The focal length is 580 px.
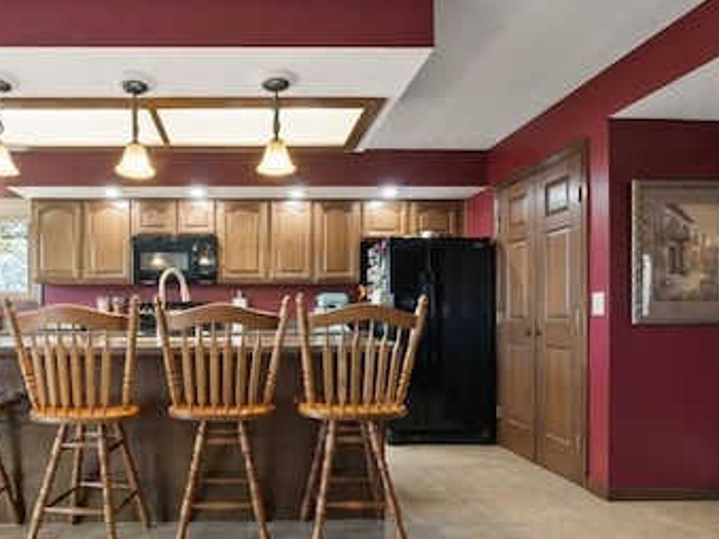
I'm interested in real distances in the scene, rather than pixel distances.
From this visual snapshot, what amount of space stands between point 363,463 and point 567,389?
1629 millimetres

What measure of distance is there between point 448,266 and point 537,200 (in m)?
0.82

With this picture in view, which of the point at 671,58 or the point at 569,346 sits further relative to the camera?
the point at 569,346

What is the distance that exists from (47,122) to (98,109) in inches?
16.5

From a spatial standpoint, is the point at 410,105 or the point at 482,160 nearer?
the point at 410,105

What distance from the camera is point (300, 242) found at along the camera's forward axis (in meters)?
5.14

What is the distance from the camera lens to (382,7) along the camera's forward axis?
2.38 meters

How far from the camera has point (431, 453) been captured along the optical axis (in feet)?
14.1

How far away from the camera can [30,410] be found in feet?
7.50

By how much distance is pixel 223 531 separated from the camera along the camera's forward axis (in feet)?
8.19

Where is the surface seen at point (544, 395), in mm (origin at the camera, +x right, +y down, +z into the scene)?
(1163, 838, 4066)

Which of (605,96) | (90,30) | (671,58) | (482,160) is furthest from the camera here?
(482,160)

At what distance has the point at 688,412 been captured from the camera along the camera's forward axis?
3.48 m

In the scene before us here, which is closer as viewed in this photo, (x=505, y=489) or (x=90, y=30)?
(x=90, y=30)

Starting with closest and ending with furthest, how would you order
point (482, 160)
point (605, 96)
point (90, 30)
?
point (90, 30) < point (605, 96) < point (482, 160)

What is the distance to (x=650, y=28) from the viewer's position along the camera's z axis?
2977mm

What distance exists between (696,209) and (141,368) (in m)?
3.06

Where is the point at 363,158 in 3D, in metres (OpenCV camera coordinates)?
(-0.01, -0.90, 4.91)

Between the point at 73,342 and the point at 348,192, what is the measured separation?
10.7 feet

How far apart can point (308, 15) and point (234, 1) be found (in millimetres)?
299

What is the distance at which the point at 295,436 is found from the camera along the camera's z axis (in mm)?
2659

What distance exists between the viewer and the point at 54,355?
6.93 ft

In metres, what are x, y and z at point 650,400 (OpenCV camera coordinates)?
(1.52, 0.72, 3.45)
